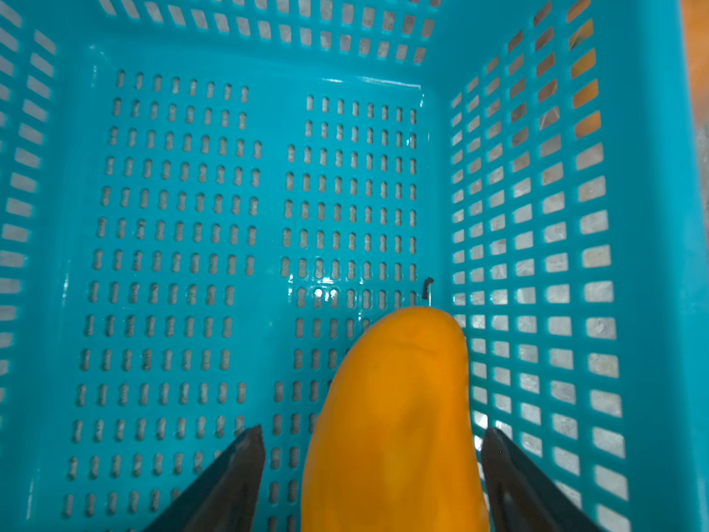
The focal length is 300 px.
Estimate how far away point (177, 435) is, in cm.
14.8
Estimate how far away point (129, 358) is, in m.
0.149
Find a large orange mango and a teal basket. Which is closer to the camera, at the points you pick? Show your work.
Large orange mango: at (391, 470), depth ~ 10.5 cm
Teal basket: at (228, 170), depth ~ 16.2 cm
Compare the depths: 10.5 < 16.2
Closer to the camera: large orange mango
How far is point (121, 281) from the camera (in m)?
0.149
